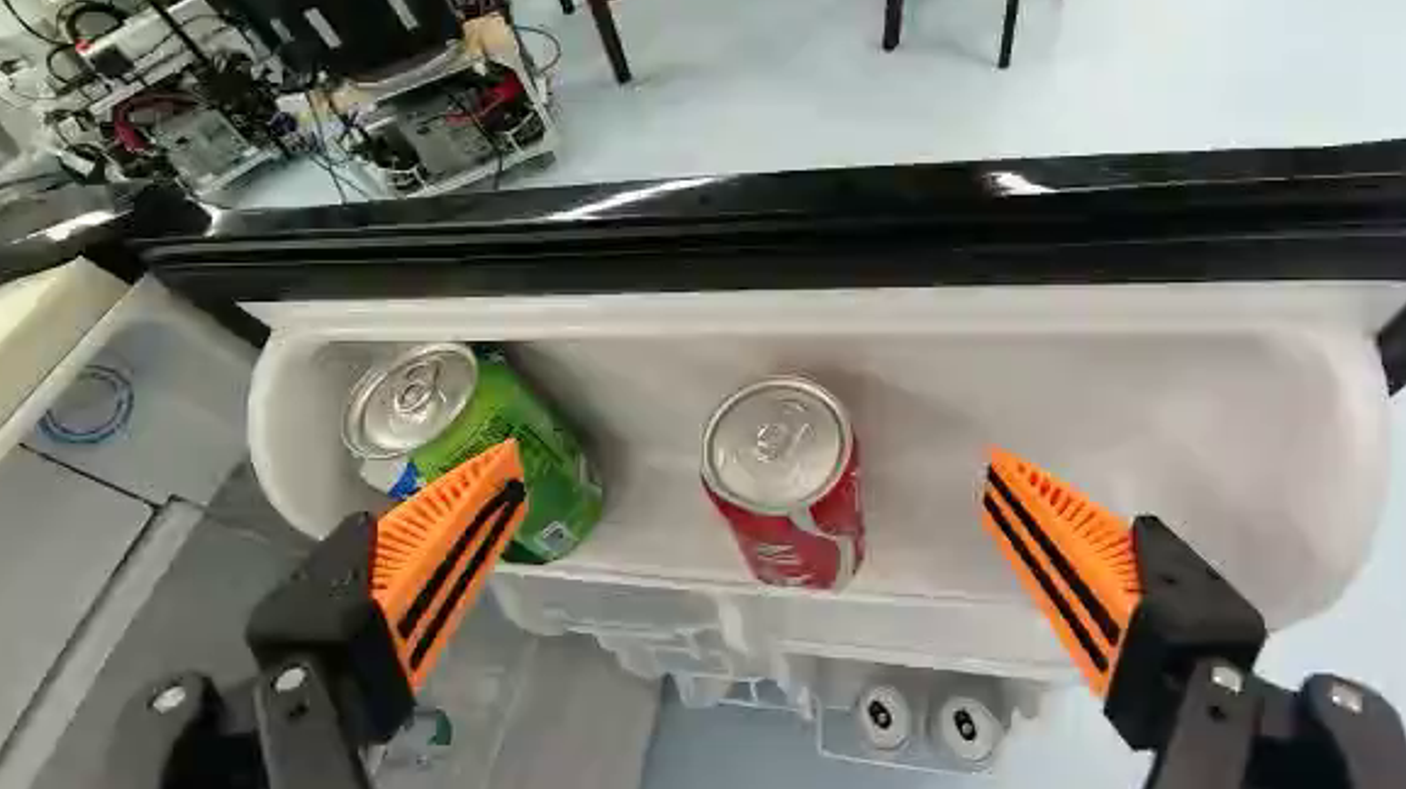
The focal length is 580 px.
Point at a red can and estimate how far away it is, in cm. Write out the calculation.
Location: (778, 446)
Endpoints: (708, 491), (856, 478)
Apparent size = √((856 − 708)² + (491 − 478)²) = 149 px
True size ≈ 5.0 cm
Distance from the camera = focal length × true size / apparent size = 580 × 5.0 / 149 = 19.5 cm
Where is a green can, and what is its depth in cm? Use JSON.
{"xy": [432, 405], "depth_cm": 21.8}
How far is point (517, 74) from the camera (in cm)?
147.0
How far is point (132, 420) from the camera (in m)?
0.299
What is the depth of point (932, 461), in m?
0.266
